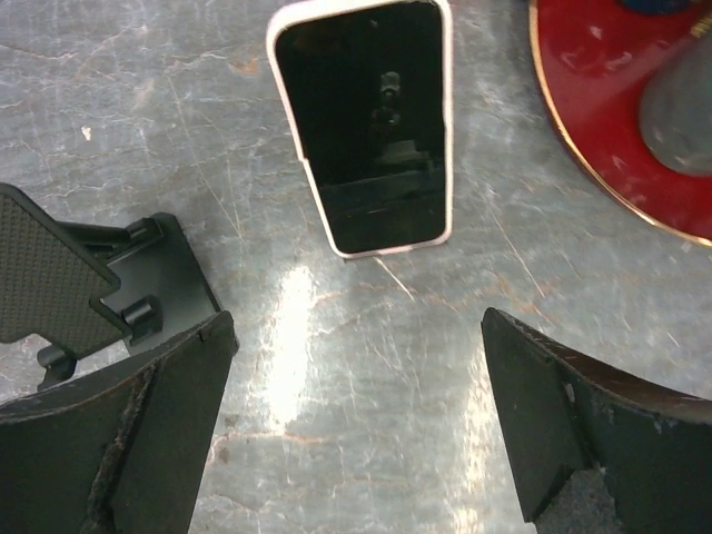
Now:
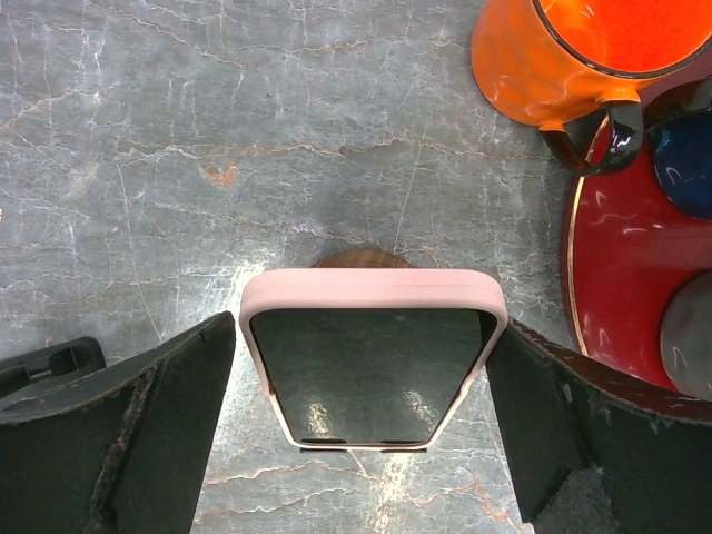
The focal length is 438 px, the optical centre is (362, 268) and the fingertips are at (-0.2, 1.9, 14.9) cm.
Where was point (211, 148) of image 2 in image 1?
[235, 48]
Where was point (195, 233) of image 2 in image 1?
[234, 116]
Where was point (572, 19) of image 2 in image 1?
out of view
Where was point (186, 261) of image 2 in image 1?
[231, 140]
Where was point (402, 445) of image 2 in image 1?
[425, 243]
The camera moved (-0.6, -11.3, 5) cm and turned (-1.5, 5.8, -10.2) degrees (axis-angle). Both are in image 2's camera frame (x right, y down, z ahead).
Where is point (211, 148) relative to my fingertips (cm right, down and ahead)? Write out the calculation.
Same point in image 1: (235, 48)
Lens distortion: small
Corrected for the turn = (235, 48) rotated by (1.5, -5.8, 10.2) degrees = (228, 2)
Shift in y = 2 − 148 = -146 px
Pixels from centre = 2 − 268 = -266 px
Depth = (focal length × move down − pixels from centre × move ahead) / shift = (438 × (-11.3) − (-266) × 5) / (-146) = (-4949.4 − (-1330)) / (-146) = -3619.4 / (-146) = 24.8 cm
Right of the camera = (x − centre x) × depth / focal length = (211 − 362) × 24.8 / 438 = -8.5 cm
Down from the camera = (y − centre y) × depth / focal length = (148 − 268) × 24.8 / 438 = -6.8 cm
Offset = (right, down, depth) − fingertips = (-8.5, -6.8, 24.8) − (-0.2, 1.9, 14.9) = (-8.3, -8.7, 9.9) cm
Between the fingers? no
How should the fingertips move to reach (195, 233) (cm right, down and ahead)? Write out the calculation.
Same point in image 1: (234, 116)
Lens distortion: small
Corrected for the turn = (234, 116) rotated by (1.5, -5.8, 10.2) degrees = (215, 73)
Shift in y = 73 − 233 = -160 px
Pixels from centre = 73 − 268 = -195 px
Depth = (focal length × move down − pixels from centre × move ahead) / shift = (438 × (-11.3) − (-195) × 5) / (-160) = (-4949.4 − (-975)) / (-160) = -3974.4 / (-160) = 24.8 cm
Right of the camera = (x − centre x) × depth / focal length = (195 − 362) × 24.8 / 438 = -9.5 cm
Down from the camera = (y − centre y) × depth / focal length = (233 − 268) × 24.8 / 438 = -2.0 cm
Offset = (right, down, depth) − fingertips = (-9.5, -2.0, 24.8) − (-0.2, 1.9, 14.9) = (-9.3, -3.9, 9.9) cm
Between the fingers? no
